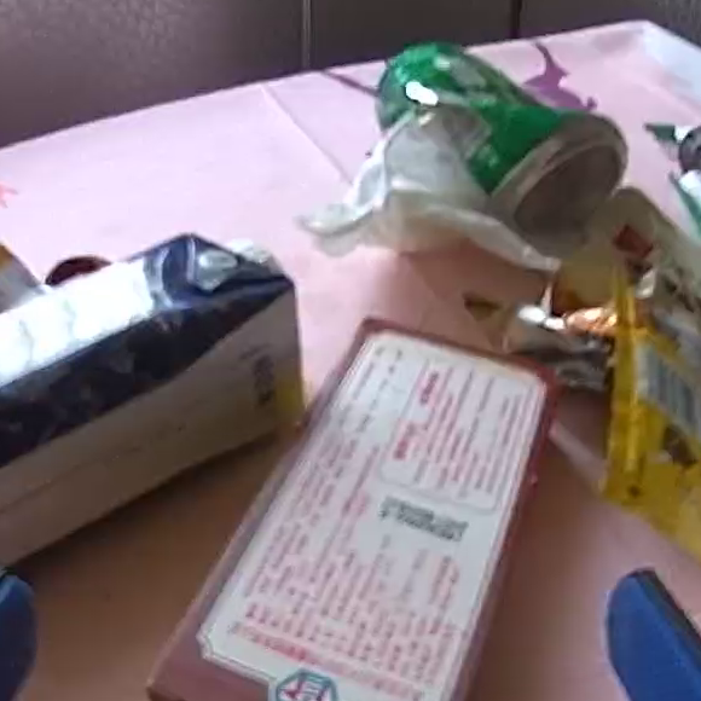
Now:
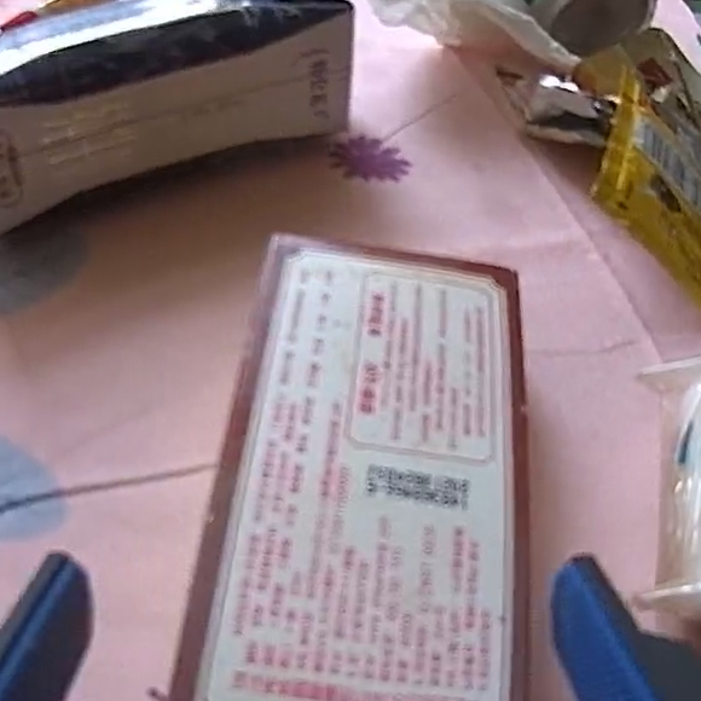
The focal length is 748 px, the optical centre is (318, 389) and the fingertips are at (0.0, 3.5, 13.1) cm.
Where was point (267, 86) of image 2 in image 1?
[203, 401]
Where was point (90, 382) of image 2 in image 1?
out of view
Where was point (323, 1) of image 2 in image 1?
[255, 283]
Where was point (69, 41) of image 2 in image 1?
out of view
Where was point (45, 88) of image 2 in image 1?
out of view
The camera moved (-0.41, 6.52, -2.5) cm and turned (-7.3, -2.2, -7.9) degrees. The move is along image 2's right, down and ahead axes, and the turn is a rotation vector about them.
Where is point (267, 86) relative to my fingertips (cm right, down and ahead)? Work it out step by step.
Match in image 1: (203, 401)
Lens distortion: too large to triangulate
Depth ~ 20.4 cm
Right of the camera ~ -1.5 cm
Down from the camera ~ -8.8 cm
From the fingertips = (right, down, depth) - fingertips = (-1.5, -8.8, 20.4) - (0.0, 3.5, 13.1) = (-1.5, -12.3, 7.3) cm
Between the fingers? no
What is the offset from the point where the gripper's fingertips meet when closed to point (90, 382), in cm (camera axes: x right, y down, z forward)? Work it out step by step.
Match in image 1: out of view, so can't triangulate
Depth ~ 17.3 cm
Right of the camera ~ -5.5 cm
Down from the camera ~ -0.2 cm
From the fingertips = (right, down, depth) - fingertips = (-5.5, -0.2, 17.3) - (0.0, 3.5, 13.1) = (-5.5, -3.7, 4.2) cm
Between the fingers? no
